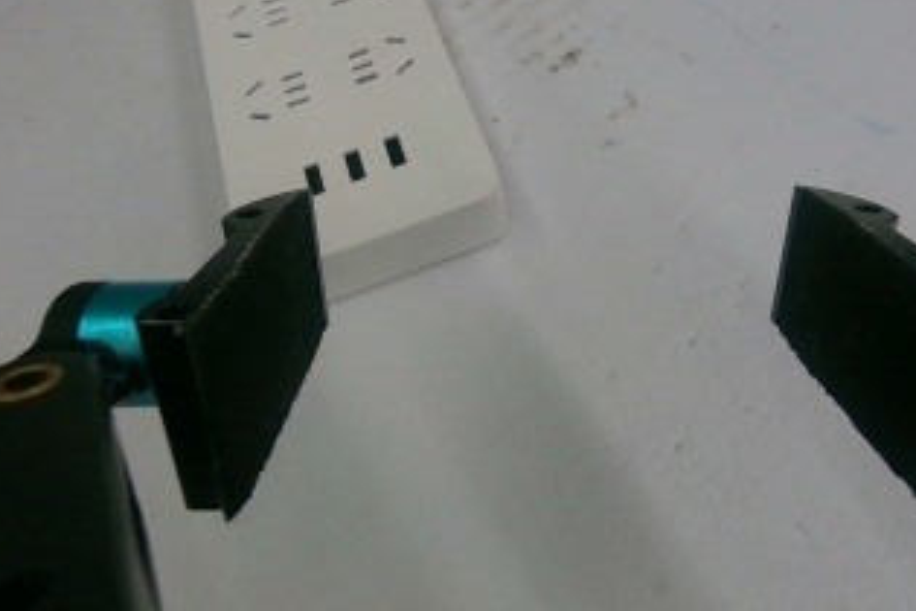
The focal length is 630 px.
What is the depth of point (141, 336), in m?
0.07
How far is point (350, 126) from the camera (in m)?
0.21
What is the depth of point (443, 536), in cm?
18.2
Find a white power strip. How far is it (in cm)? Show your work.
Position in the image: (344, 117)
Edge pixels: (216, 120), (441, 41)
Size in pixels = sqrt((441 - 216)**2 + (120 - 41)**2) = 238 px
True size ~ 8.4 cm
Distance from the camera = focal length * true size / size in pixels = 630 * 8.4 / 238 = 22.2 cm
